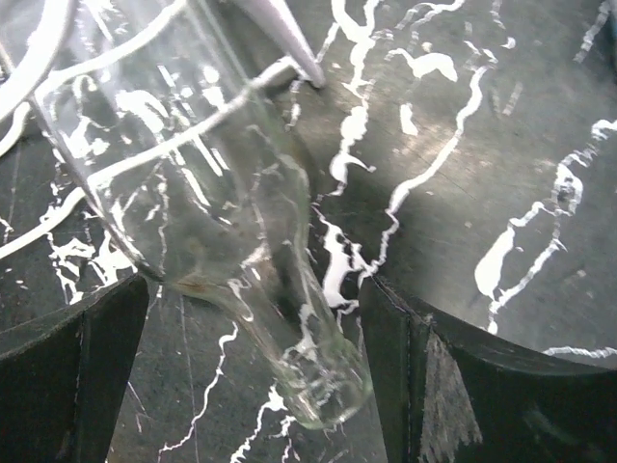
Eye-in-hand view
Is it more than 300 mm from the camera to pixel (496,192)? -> No.
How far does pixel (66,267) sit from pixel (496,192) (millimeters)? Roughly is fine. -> 188 mm.
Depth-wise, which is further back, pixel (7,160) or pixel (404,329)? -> Pixel (7,160).
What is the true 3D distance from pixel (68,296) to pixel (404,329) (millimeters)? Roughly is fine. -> 164 mm.
